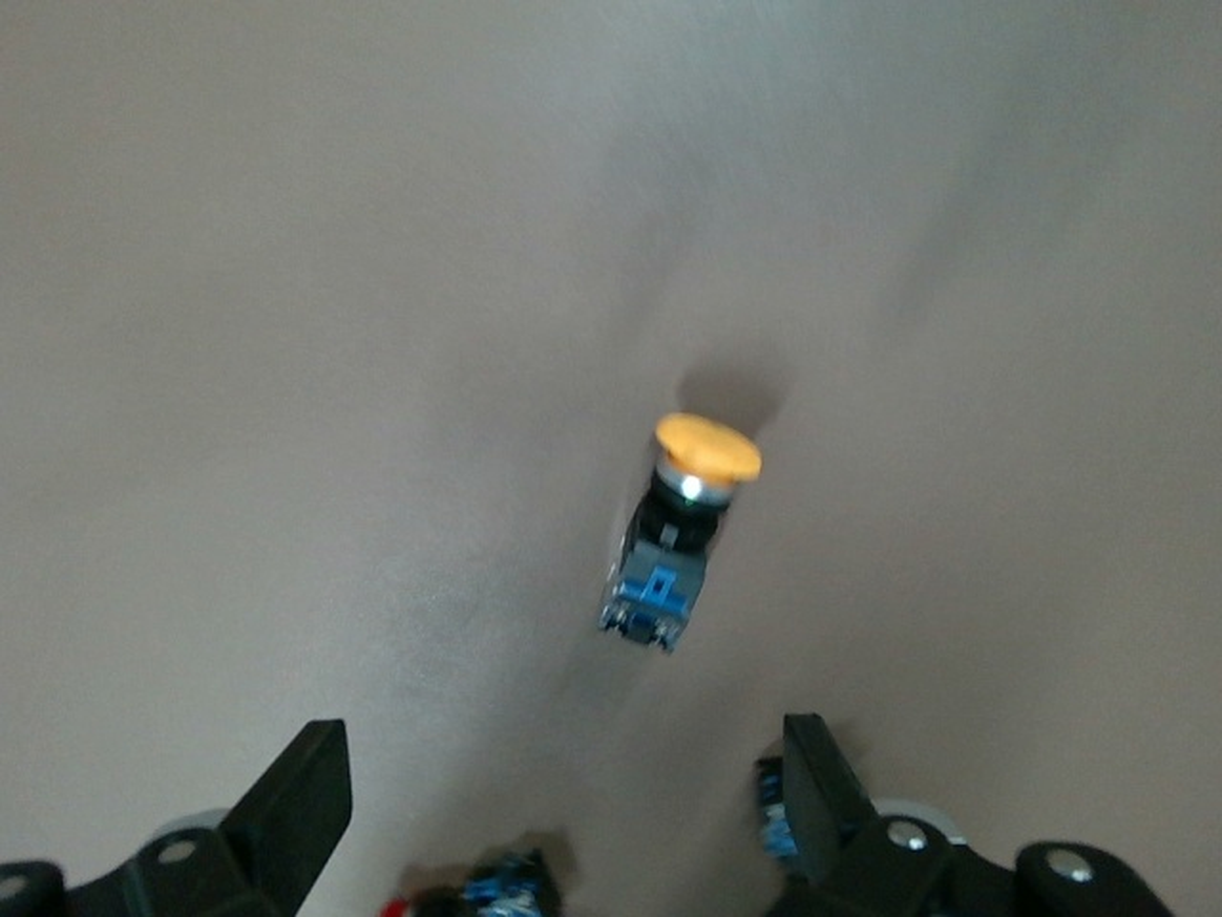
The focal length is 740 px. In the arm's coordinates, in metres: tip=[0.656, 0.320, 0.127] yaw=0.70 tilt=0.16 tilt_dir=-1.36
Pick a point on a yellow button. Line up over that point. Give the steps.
Yellow button: at (678, 535)
Spot straight below the gripper: (609, 526)
Error right in the image ≈ 0.026 m
Error up in the image ≈ 0.008 m
Image right, in the arm's axes = (cos(yaw), sin(yaw)) = (cos(0.70), sin(0.70)) = (0.765, 0.644)
Image up, in the arm's axes = (-sin(yaw), cos(yaw)) = (-0.644, 0.765)
Move = error right × image right + error up × image up = 0.026 × (0.765, 0.644) + 0.008 × (-0.644, 0.765) = (0.015, 0.023) m
New position = tip + move = (0.656, 0.320) + (0.015, 0.023) = (0.671, 0.343) m
Distance to move = √(0.015² + 0.023²) = 0.027 m
Lined up already (within 0.02 m)? 0.027 ≥ 0.02, so no
